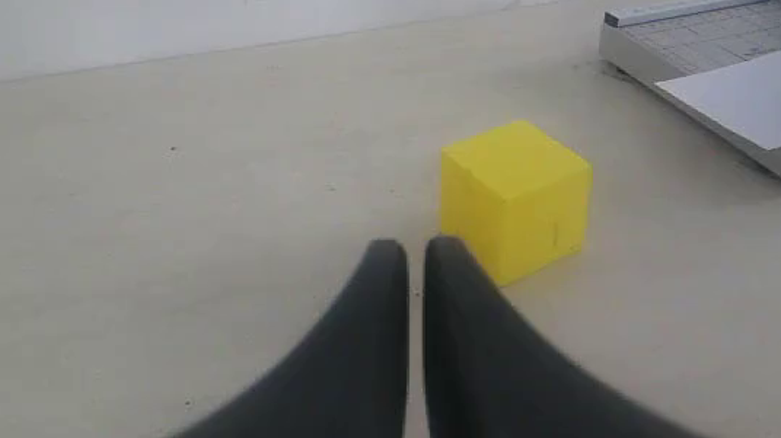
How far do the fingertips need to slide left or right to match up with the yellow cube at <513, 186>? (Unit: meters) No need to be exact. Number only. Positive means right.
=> 0.06
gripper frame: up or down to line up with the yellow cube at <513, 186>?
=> down
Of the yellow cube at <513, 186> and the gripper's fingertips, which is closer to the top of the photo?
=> the yellow cube at <513, 186>
